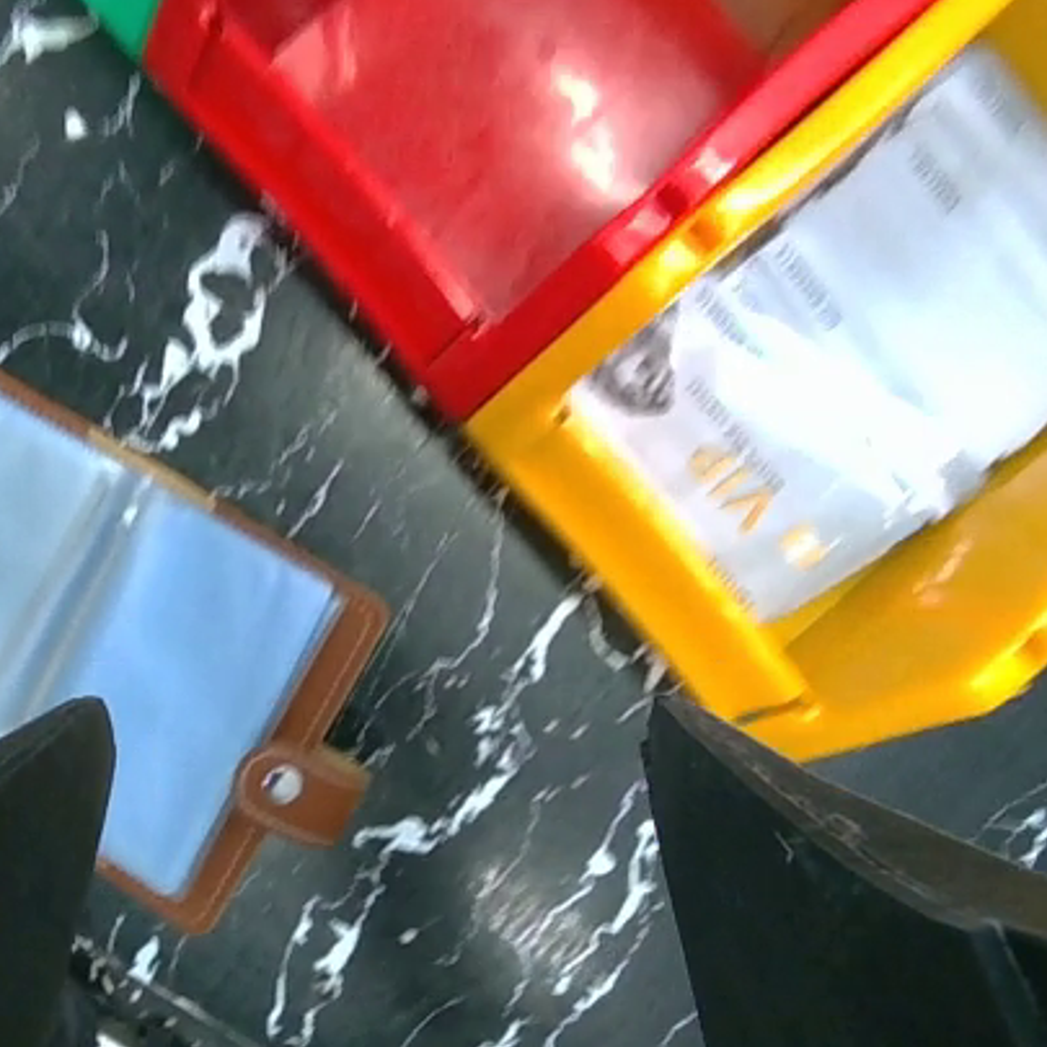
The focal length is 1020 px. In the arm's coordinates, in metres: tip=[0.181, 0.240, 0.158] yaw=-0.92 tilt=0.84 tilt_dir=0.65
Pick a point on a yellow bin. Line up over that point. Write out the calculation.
Yellow bin: at (944, 632)
Where the gripper would land: (381, 651)
Offset right in the image ≈ 0.130 m
Offset up in the image ≈ 0.009 m
Image right, in the arm's axes = (cos(yaw), sin(yaw)) = (cos(-0.92), sin(-0.92)) = (0.606, -0.796)
Image up, in the arm's axes = (-sin(yaw), cos(yaw)) = (0.796, 0.606)
Move = offset right * image right + offset up * image up = 0.130 * (0.606, -0.796) + 0.009 * (0.796, 0.606) = (0.086, -0.098) m
Target = tip + move = (0.181, 0.240) + (0.086, -0.098) = (0.267, 0.142) m
Length of the move = sqrt(0.086^2 + (-0.098)^2) = 0.130 m
Lined up before the move (within 0.02 m)? 0.130 >= 0.02, so no
